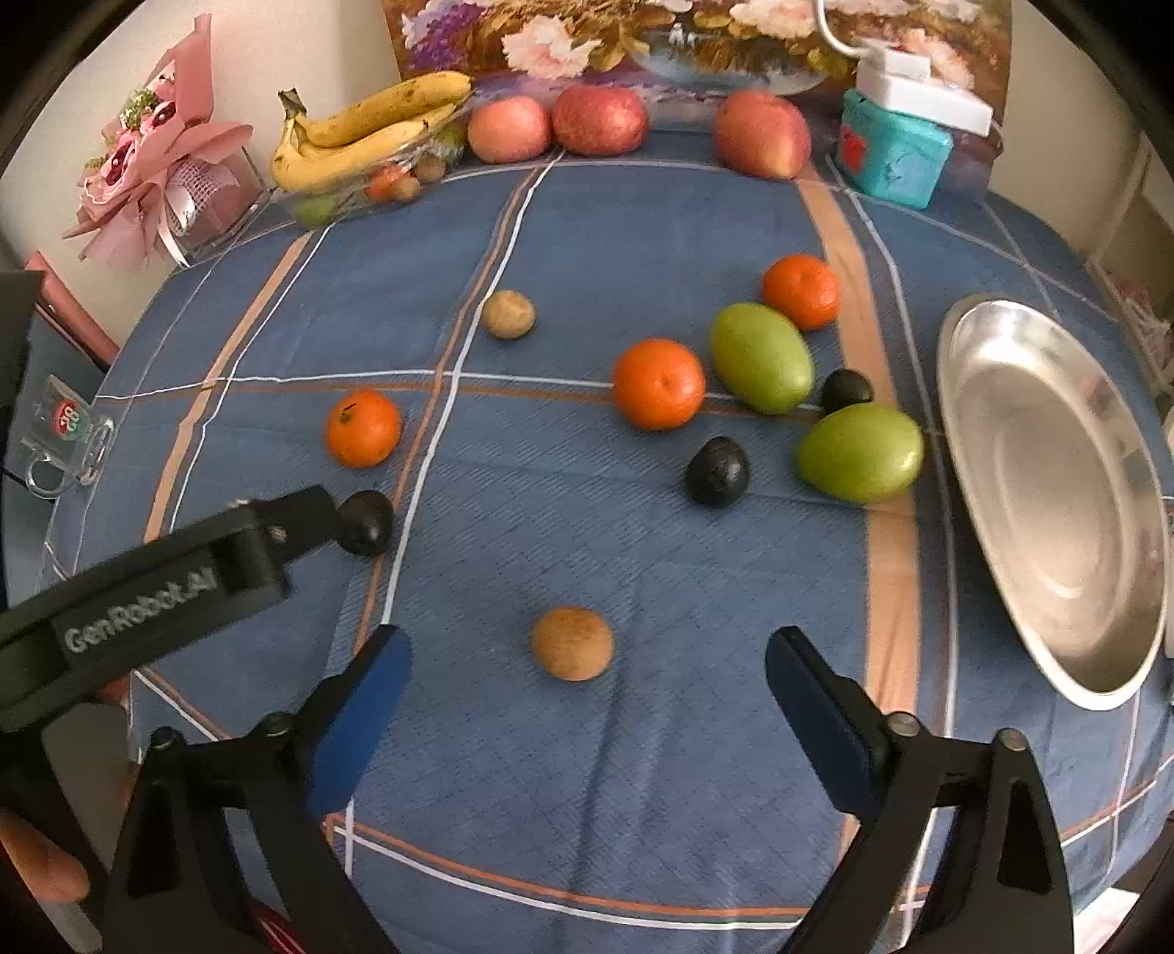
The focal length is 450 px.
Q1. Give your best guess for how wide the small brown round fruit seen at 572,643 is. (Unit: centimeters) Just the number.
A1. 2.8

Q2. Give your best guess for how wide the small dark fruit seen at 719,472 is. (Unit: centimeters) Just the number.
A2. 2.6

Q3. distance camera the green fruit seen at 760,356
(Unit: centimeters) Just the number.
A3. 16.2

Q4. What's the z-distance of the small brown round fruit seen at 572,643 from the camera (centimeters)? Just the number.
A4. 14.2

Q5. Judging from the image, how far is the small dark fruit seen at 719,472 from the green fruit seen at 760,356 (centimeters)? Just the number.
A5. 5.1

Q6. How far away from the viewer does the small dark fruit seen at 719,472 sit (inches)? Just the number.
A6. 6.2

